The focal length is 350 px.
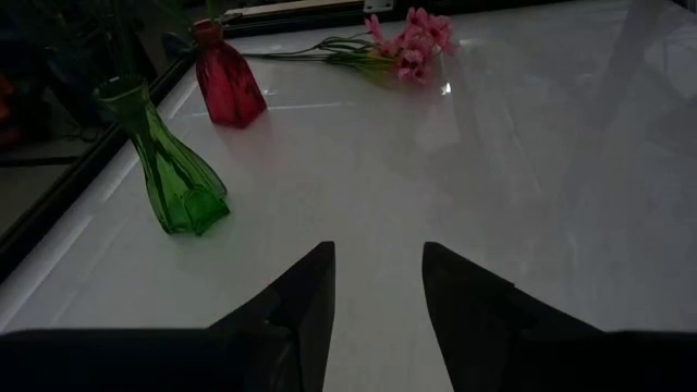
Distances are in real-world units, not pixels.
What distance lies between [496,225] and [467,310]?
0.708 feet

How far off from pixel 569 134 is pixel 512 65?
149 millimetres

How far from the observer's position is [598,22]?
0.492 m

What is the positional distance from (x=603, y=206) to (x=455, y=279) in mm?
258

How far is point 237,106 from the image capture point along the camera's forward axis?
401 mm

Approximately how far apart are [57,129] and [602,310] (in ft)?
9.585

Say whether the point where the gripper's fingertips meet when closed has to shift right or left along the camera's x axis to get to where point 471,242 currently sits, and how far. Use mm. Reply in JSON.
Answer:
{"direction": "right", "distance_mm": 80}

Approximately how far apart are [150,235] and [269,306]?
0.299 m

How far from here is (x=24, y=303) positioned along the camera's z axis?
0.279 meters

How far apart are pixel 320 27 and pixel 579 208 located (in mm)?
511

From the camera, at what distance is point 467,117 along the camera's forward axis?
0.377m

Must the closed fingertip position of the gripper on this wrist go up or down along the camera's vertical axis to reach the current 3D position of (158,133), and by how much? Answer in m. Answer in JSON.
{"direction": "up", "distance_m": 0.068}

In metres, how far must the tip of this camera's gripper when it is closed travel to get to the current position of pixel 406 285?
0.146

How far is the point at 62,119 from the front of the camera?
2.210m

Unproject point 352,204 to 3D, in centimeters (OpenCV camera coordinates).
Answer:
(0.1, 0.4, 30.9)

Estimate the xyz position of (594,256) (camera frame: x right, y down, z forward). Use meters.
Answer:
(0.170, 0.040, 0.244)

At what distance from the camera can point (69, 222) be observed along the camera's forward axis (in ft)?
1.118

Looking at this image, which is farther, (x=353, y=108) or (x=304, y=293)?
(x=353, y=108)

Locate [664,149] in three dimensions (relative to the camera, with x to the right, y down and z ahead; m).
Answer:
(0.274, -0.043, 0.305)

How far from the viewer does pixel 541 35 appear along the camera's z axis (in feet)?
1.597

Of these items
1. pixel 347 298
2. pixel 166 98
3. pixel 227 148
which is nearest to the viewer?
pixel 347 298

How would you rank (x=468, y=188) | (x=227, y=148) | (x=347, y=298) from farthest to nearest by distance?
1. (x=227, y=148)
2. (x=468, y=188)
3. (x=347, y=298)

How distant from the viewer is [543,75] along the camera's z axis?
16.30 inches

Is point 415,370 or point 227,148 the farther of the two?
point 227,148

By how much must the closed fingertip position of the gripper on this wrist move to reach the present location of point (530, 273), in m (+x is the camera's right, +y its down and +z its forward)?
(0.113, 0.032, 0.131)

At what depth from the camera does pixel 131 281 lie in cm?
28.0
